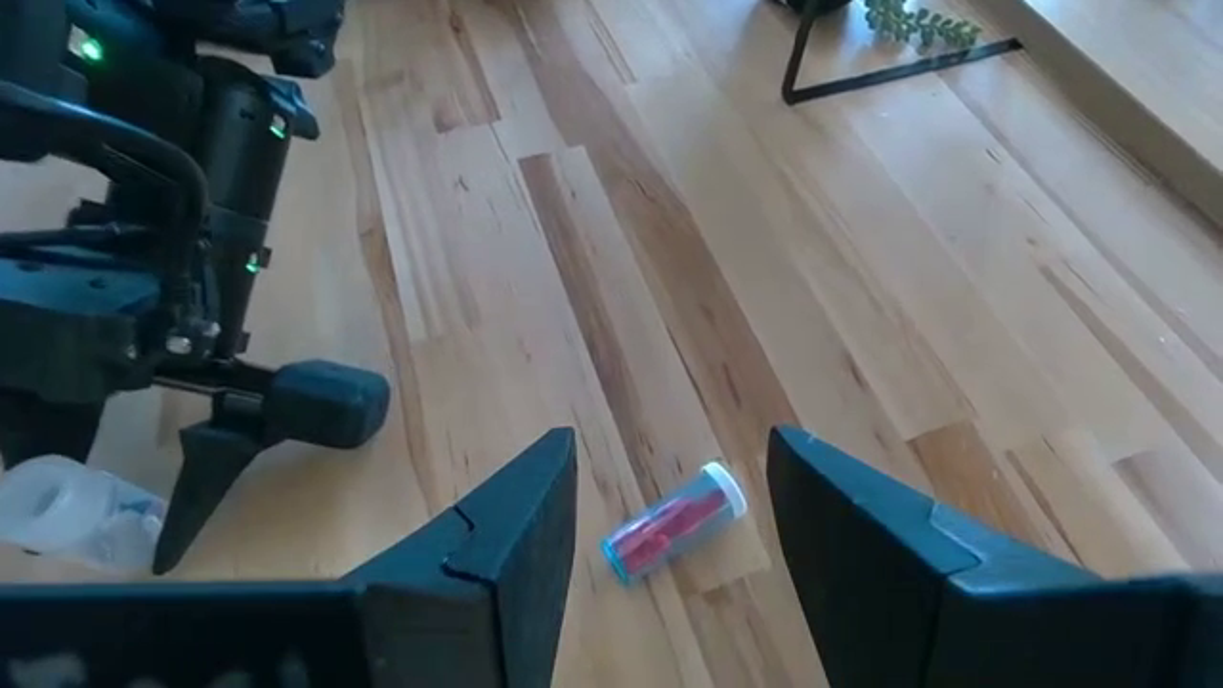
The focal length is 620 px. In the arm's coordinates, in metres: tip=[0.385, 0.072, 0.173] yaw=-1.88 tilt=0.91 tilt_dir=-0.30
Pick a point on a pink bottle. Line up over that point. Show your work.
Pink bottle: pixel (671, 524)
Going straight down, the gripper lands at: (656, 613)
Gap right in the picture ≈ 0.007 m
Gap up in the picture ≈ 0.033 m
Picture right, in the arm's axes = (cos(yaw), sin(yaw)) = (cos(-1.88), sin(-1.88)) = (-0.304, -0.953)
Picture up, in the arm's axes = (-sin(yaw), cos(yaw)) = (0.953, -0.304)
Move = gap right · picture right + gap up · picture up = 0.007 · (-0.304, -0.953) + 0.033 · (0.953, -0.304) = (0.029, -0.017) m
Target = tip + move = (0.385, 0.072) + (0.029, -0.017) = (0.414, 0.055) m
Length of the move = √(0.029² + (-0.017)²) = 0.034 m
Lined up before moving (within 0.02 m)? 0.034 ≥ 0.02, so no
